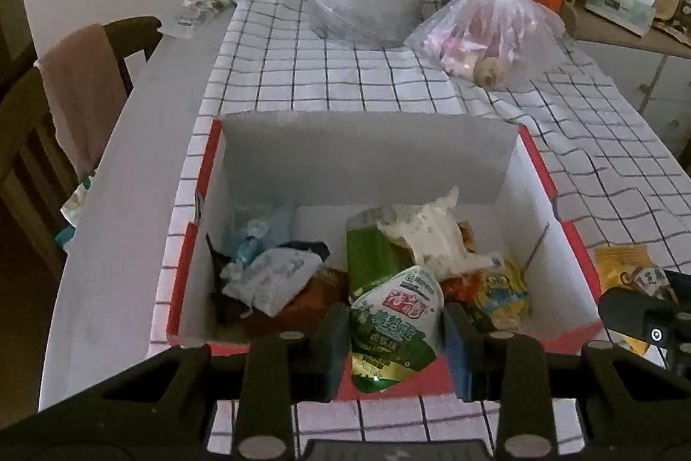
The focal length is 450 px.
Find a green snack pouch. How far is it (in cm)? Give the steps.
Position in the image: (395, 322)
Edges: (396, 274), (396, 383)
Size in pixels = 383 - 274 = 109 px
True size ≈ 3.9 cm
Distance = focal length · true size / size in pixels = 450 · 3.9 / 109 = 16.1 cm
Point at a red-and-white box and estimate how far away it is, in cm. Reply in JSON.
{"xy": [338, 164], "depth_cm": 42.3}
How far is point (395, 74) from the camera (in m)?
0.657
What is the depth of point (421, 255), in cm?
33.1
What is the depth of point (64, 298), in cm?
33.7
